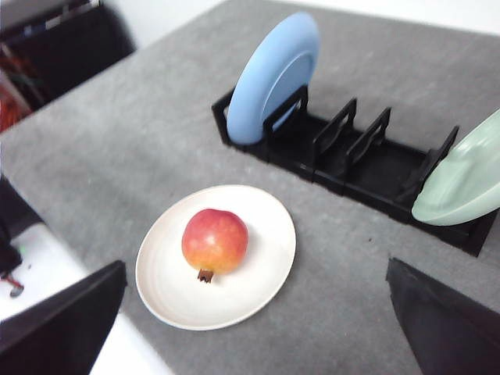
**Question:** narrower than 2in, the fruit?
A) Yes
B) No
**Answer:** B

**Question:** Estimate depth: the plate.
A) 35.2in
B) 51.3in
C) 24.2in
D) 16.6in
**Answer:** D

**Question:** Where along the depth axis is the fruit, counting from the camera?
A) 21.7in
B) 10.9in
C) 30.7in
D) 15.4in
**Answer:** D

